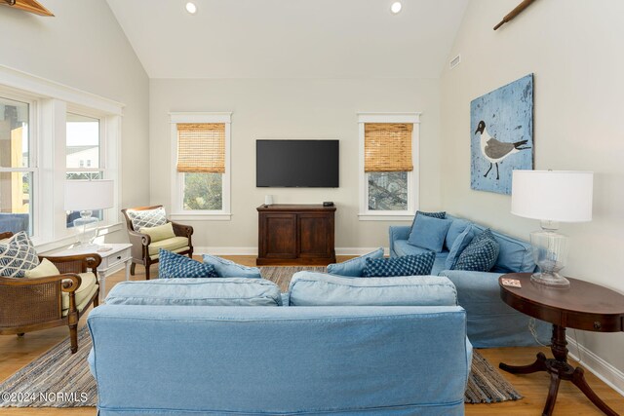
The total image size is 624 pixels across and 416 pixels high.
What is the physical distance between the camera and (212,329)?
5.05ft

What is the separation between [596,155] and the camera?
250 centimetres

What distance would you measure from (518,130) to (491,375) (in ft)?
7.52

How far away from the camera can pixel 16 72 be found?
3297 millimetres

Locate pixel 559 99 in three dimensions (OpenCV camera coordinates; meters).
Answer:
(1.99, -0.87, 2.90)

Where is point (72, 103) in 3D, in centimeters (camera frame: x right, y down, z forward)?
(-277, -121, 416)

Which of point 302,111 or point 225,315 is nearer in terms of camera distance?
point 225,315

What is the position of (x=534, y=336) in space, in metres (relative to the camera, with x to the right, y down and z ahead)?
(1.75, 1.01, 2.82)

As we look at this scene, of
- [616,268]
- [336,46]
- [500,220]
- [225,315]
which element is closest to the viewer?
[225,315]

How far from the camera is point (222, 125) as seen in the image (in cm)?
592

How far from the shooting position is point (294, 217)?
214 inches

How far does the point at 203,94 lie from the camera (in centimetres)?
591

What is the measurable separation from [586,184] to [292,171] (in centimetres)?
424

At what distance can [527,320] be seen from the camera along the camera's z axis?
2.81 m

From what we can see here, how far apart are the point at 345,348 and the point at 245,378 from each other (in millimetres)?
459

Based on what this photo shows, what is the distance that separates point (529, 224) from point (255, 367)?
2894 millimetres

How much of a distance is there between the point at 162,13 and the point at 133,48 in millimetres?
838

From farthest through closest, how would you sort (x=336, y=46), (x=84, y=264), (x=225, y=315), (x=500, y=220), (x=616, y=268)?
(x=336, y=46), (x=500, y=220), (x=84, y=264), (x=616, y=268), (x=225, y=315)

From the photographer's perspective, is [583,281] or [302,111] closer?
[583,281]

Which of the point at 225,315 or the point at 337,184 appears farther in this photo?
the point at 337,184

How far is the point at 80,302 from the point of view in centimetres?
283

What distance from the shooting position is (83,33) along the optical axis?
4.23 meters

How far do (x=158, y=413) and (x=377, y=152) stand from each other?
502 cm
